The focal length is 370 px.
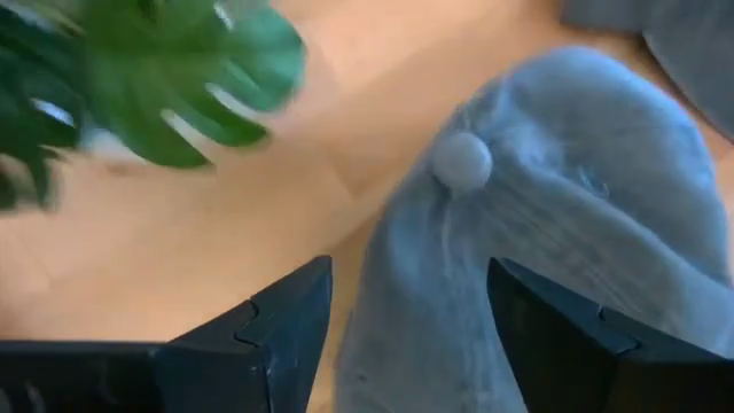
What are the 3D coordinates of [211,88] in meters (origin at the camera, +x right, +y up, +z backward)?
(-0.039, 0.030, -0.090)

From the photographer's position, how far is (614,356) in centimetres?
5.6

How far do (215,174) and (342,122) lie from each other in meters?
0.07

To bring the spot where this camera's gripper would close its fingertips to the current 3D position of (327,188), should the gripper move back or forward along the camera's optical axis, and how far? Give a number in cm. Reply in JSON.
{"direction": "forward", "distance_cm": 8.7}

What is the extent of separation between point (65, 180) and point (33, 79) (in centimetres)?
13.3

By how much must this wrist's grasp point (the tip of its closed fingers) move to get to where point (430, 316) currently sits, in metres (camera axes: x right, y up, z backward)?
(0.009, -0.015, -0.009)

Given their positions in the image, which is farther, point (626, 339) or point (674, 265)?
point (674, 265)

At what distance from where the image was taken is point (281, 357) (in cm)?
6.6

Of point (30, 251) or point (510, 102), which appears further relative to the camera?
point (30, 251)

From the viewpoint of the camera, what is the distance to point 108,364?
0.03 metres

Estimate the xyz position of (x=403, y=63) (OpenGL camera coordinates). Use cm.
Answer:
(1.8, 8.0, -20.2)

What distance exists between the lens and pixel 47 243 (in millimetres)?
183

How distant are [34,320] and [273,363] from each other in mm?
193

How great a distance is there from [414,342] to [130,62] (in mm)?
110

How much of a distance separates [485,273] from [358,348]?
5.7cm

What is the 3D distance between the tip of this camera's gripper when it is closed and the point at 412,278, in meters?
0.009

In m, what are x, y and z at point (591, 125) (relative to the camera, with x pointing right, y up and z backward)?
(0.070, 0.027, -0.117)

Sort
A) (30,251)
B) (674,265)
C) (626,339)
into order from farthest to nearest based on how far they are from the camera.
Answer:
(30,251) > (674,265) > (626,339)

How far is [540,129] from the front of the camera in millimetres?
116

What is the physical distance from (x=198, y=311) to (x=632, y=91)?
20.6cm

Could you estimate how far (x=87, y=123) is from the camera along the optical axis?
8.7 centimetres

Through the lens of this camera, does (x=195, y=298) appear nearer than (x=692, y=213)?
No

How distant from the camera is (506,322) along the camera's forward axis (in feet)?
0.28

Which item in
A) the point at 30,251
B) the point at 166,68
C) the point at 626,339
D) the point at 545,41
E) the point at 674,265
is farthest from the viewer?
the point at 545,41

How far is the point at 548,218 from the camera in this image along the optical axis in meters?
0.12

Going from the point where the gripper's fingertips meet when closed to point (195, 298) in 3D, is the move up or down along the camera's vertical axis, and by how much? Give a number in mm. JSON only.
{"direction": "down", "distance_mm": 26}

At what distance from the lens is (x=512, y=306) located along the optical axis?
8.4cm
